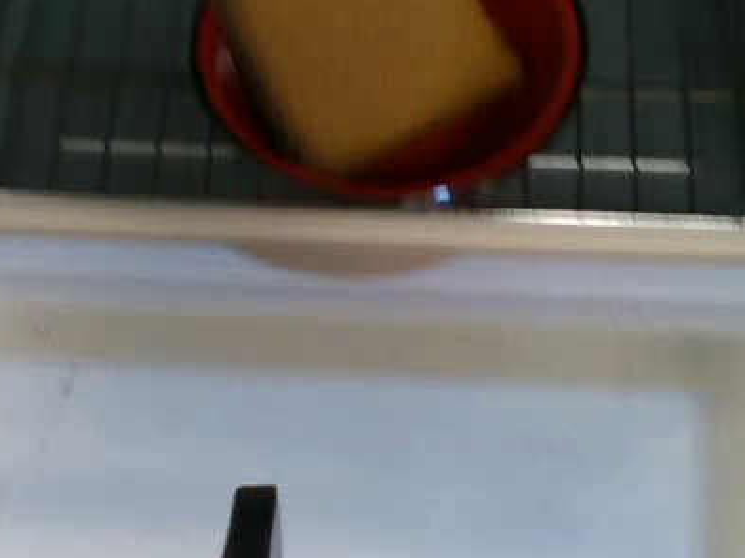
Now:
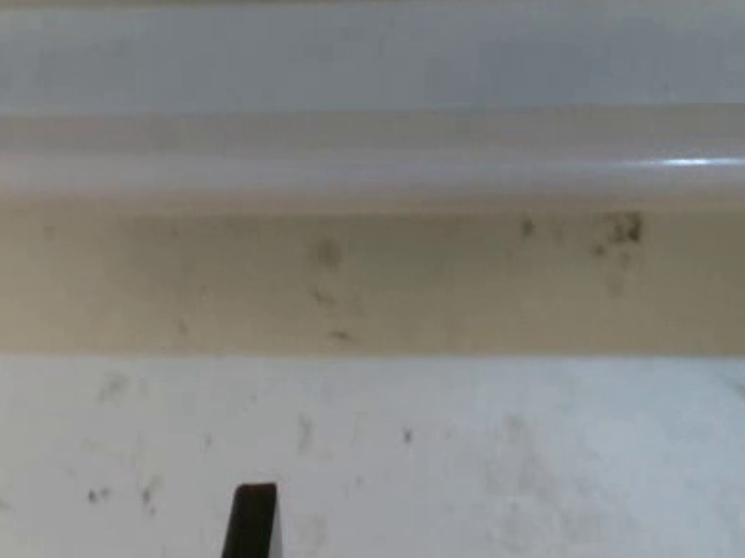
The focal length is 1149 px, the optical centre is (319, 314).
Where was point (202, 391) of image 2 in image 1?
out of view
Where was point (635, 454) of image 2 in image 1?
out of view
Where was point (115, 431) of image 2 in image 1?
out of view
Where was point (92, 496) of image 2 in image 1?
out of view
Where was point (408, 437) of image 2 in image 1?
out of view
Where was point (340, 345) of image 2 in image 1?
out of view
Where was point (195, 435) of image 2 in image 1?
out of view
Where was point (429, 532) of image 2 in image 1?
out of view
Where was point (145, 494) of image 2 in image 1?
out of view
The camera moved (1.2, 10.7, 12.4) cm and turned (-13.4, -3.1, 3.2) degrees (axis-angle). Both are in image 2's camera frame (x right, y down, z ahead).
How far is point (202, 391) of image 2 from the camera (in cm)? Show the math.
Match in image 1: out of view, so can't triangulate
Depth by eye: about 36.3 cm
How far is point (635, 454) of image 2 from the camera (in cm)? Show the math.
Match in image 1: out of view, so can't triangulate
Depth by eye: about 34.4 cm
